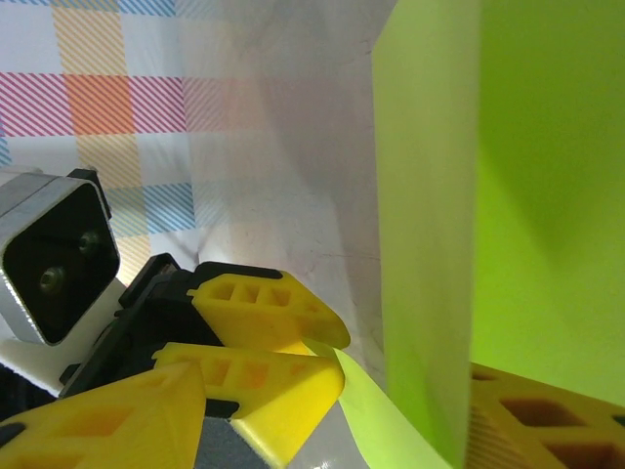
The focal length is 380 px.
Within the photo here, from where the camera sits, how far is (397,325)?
5.97 inches

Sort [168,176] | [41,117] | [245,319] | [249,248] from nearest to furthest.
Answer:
[245,319], [249,248], [41,117], [168,176]

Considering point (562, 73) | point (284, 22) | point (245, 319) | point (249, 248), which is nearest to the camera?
point (562, 73)

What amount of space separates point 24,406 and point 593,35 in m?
0.231

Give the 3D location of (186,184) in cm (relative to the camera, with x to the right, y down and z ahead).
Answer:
(-21.8, -9.3, 68.4)

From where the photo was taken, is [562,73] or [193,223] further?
[193,223]

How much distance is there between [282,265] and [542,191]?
7.67 inches

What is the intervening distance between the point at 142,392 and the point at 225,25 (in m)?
0.324

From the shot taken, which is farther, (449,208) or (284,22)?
(284,22)

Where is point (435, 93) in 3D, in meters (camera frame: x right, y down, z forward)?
(0.039, -0.044, 0.117)

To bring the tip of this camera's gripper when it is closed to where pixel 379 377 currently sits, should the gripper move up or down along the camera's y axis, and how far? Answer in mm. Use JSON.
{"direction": "down", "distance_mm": 28}

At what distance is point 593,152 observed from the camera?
79 millimetres

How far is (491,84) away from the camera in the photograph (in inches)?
3.87

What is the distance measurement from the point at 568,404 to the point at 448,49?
94 millimetres

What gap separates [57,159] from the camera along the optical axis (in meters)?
0.592

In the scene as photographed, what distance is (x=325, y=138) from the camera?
0.608 ft

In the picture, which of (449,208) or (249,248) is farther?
(249,248)

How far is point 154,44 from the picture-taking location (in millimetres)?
602

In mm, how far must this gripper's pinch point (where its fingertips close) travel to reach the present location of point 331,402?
44

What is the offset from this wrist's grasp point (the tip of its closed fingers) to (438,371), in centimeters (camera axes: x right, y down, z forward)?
(2.8, -0.5, -0.7)

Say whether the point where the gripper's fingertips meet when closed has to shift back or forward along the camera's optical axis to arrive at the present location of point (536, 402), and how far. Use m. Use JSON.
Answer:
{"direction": "back", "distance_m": 0.022}

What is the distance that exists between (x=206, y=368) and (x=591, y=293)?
0.363 ft

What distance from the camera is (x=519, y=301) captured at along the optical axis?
0.100 meters

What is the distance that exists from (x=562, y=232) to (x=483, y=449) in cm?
5.2

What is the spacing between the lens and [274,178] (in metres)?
0.259

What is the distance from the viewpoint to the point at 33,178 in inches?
5.01

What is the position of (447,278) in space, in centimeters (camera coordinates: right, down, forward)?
(4.5, 1.4, 12.2)
